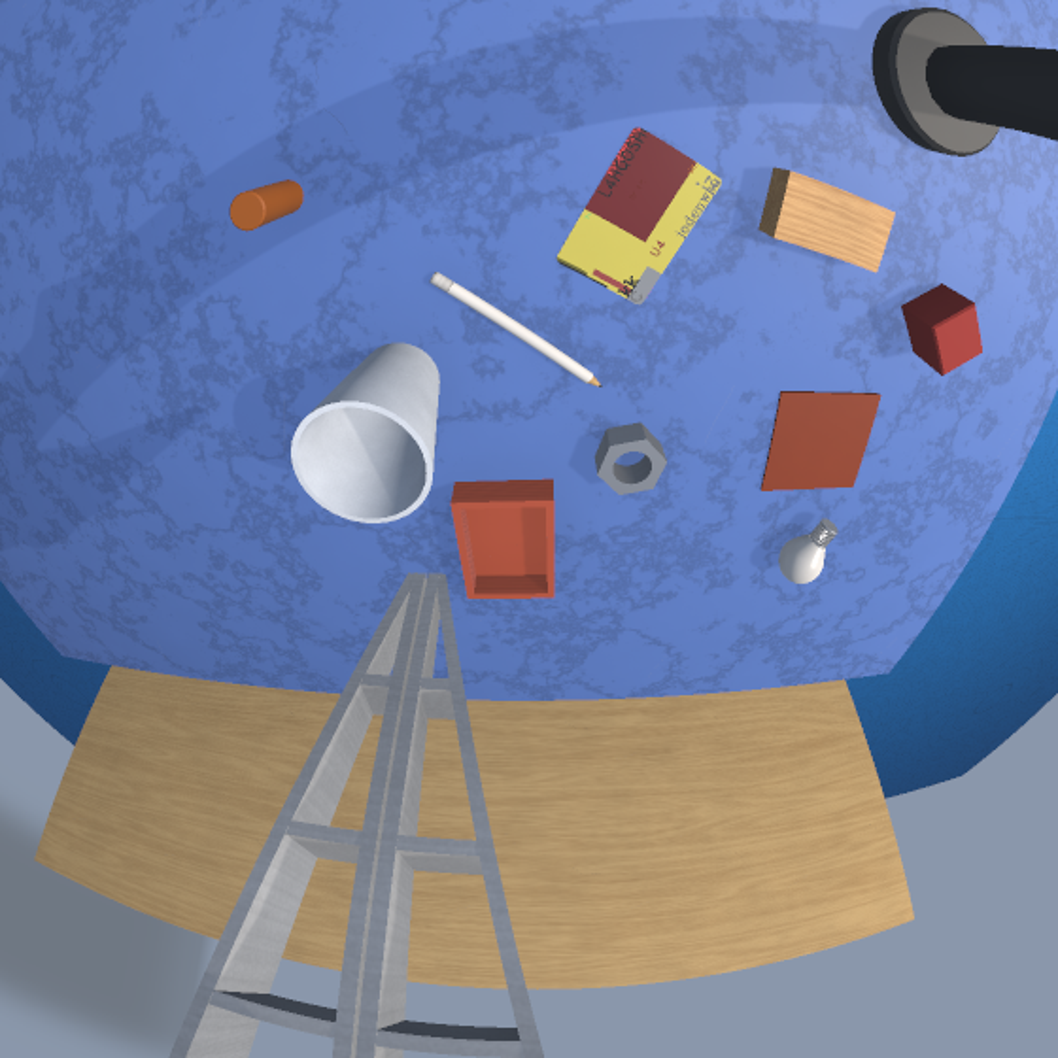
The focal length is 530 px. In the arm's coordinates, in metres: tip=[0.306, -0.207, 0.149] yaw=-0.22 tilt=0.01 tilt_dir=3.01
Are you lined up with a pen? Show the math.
Pen: pixel (512, 327)
Spot straight below the gripper: (490, 300)
Gap right in the image ≈ 0.012 m
Gap up in the image ≈ -0.014 m
Image right, in the arm's axes = (cos(yaw), sin(yaw)) = (cos(-0.22), sin(-0.22)) = (0.976, -0.218)
Image up, in the arm's axes = (-sin(yaw), cos(yaw)) = (0.218, 0.976)
Move = gap right · image right + gap up · image up = 0.012 · (0.976, -0.218) + (-0.014) · (0.218, 0.976) = (0.009, -0.016) m
Target = tip + move = (0.306, -0.207) + (0.009, -0.016) = (0.315, -0.223) m
Length of the move = √(0.009² + (-0.016)²) = 0.018 m
Lined up (within 0.02 m)? 0.018 < 0.02, so yes
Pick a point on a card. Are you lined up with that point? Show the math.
Card: pixel (639, 216)
Spot straight below the gripper: (490, 300)
Gap right in the image ≈ 0.077 m
Gap up in the image ≈ 0.052 m
Image right, in the arm's axes = (cos(yaw), sin(yaw)) = (cos(-0.22), sin(-0.22)) = (0.976, -0.218)
Image up, in the arm's axes = (-sin(yaw), cos(yaw)) = (0.218, 0.976)
Move = gap right · image right + gap up · image up = 0.077 · (0.976, -0.218) + 0.052 · (0.218, 0.976) = (0.086, 0.034) m
Target = tip + move = (0.306, -0.207) + (0.086, 0.034) = (0.392, -0.173) m
Length of the move = √(0.086² + 0.034²) = 0.092 m
Lined up (within 0.02 m)? 0.092 ≥ 0.02, so no
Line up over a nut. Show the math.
Nut: pixel (630, 473)
Spot straight below the gripper: (490, 300)
Gap right in the image ≈ 0.089 m
Gap up in the image ≈ -0.108 m
Image right, in the arm's axes = (cos(yaw), sin(yaw)) = (cos(-0.22), sin(-0.22)) = (0.976, -0.218)
Image up, in the arm's axes = (-sin(yaw), cos(yaw)) = (0.218, 0.976)
Move = gap right · image right + gap up · image up = 0.089 · (0.976, -0.218) + (-0.108) · (0.218, 0.976) = (0.063, -0.125) m
Target = tip + move = (0.306, -0.207) + (0.063, -0.125) = (0.369, -0.332) m
Length of the move = √(0.063² + (-0.125)²) = 0.140 m
Already lined up (within 0.02 m)? 0.140 ≥ 0.02, so no
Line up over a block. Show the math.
Block: pixel (826, 220)
Spot straight below the gripper: (490, 300)
Gap right in the image ≈ 0.172 m
Gap up in the image ≈ 0.070 m
Image right, in the arm's axes = (cos(yaw), sin(yaw)) = (cos(-0.22), sin(-0.22)) = (0.976, -0.218)
Image up, in the arm's axes = (-sin(yaw), cos(yaw)) = (0.218, 0.976)
Move = gap right · image right + gap up · image up = 0.172 · (0.976, -0.218) + 0.070 · (0.218, 0.976) = (0.183, 0.031) m
Target = tip + move = (0.306, -0.207) + (0.183, 0.031) = (0.489, -0.176) m
Length of the move = √(0.183² + 0.031²) = 0.186 m
Already lined up (within 0.02 m)? 0.186 ≥ 0.02, so no
